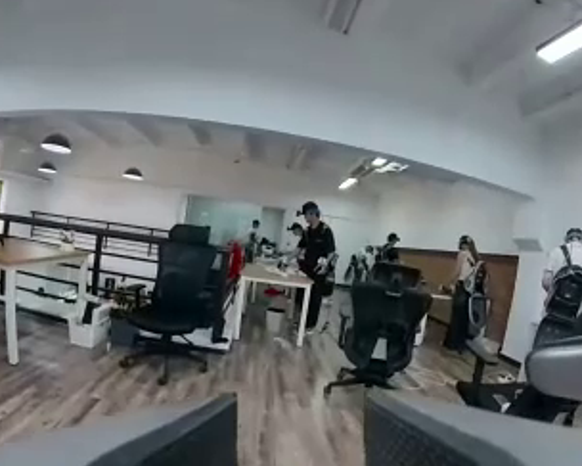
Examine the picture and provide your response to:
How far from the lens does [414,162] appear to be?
9.249 feet

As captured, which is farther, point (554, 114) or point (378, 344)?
point (554, 114)

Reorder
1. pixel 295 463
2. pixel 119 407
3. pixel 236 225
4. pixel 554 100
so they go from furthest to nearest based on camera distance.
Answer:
pixel 236 225
pixel 554 100
pixel 119 407
pixel 295 463

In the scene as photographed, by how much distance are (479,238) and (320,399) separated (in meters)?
3.837

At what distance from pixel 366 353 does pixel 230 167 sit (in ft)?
13.158

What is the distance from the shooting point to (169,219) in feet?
15.926

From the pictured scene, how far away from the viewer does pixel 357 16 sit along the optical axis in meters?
2.476

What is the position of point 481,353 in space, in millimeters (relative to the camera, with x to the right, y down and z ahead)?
(963, 602, 1216)

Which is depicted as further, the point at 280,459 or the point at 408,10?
the point at 408,10

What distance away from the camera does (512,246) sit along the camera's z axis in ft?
11.416

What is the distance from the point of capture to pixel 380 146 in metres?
2.754

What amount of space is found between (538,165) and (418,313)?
3.042 m

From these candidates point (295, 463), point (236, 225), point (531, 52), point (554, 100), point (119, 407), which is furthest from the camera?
point (236, 225)

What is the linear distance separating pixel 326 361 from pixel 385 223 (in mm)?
3179

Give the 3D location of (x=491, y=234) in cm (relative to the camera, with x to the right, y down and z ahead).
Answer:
(315.4, -0.7, 399.2)

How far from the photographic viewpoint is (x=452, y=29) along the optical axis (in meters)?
2.422

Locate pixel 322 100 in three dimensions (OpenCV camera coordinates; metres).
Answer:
(0.303, -1.307, 2.715)

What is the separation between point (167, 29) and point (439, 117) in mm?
3020

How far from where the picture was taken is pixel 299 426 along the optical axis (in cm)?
159.2

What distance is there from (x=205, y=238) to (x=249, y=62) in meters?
1.780

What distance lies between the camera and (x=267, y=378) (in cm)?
218.3

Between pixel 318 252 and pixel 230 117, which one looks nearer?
pixel 230 117

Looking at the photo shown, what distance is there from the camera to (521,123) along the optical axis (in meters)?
2.970
